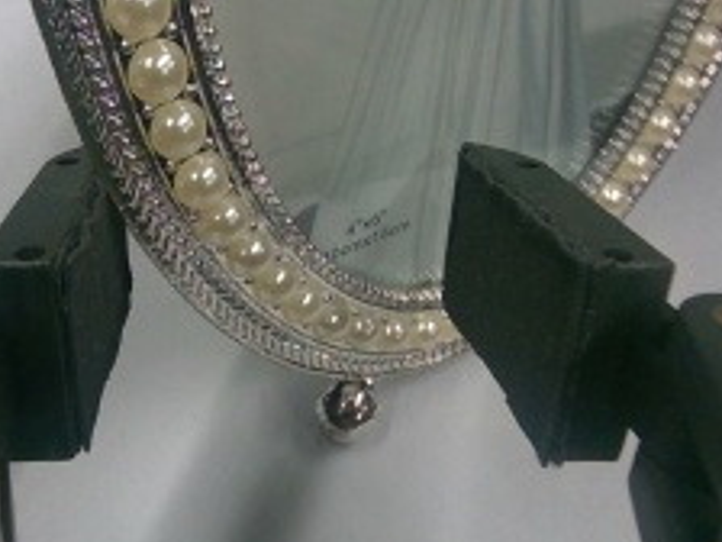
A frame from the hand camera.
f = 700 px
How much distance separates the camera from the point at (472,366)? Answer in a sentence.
The range from the camera to the point at (472,366) is 15.5 cm.
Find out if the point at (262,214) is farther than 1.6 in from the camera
yes
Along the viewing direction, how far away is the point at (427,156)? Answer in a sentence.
From where the picture was taken, the point at (427,156) is about 12.5 cm away.
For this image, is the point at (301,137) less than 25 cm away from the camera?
yes
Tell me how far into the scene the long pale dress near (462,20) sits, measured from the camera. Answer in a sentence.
The distance from the camera to the long pale dress near (462,20) is 12.2 cm.
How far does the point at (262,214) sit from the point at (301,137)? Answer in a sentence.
The 3D distance between the point at (301,137) and the point at (262,214) comes to 1.8 cm.
